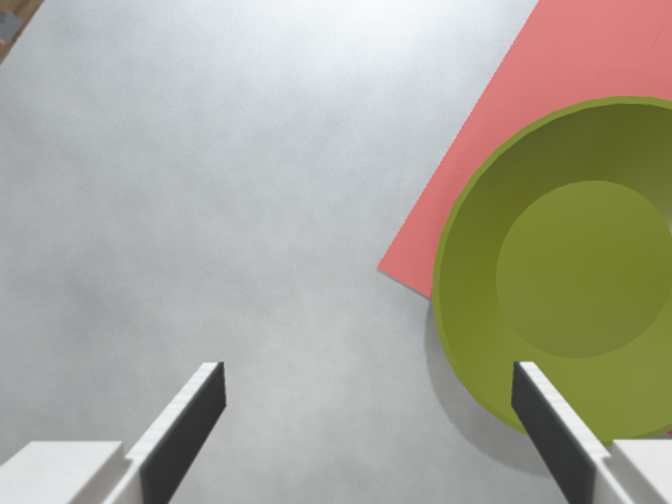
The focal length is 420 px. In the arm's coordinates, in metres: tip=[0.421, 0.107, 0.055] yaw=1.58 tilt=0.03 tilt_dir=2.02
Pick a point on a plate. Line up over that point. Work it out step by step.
Plate: pixel (601, 265)
Spot straight below the gripper: (364, 279)
Gap right in the image: about 0.111 m
Gap up in the image: about 0.008 m
Image right, in the arm's axes = (cos(yaw), sin(yaw)) = (cos(1.58), sin(1.58)) = (-0.009, 1.000)
Image up, in the arm's axes = (-sin(yaw), cos(yaw)) = (-1.000, -0.009)
Move = gap right * image right + gap up * image up = 0.111 * (-0.009, 1.000) + 0.008 * (-1.000, -0.009) = (-0.009, 0.111) m
Target = tip + move = (0.421, 0.107) + (-0.009, 0.111) = (0.412, 0.218) m
Distance to move = sqrt((-0.009)^2 + 0.111^2) = 0.111 m
Lined up to begin with (within 0.02 m)? 0.111 >= 0.02, so no
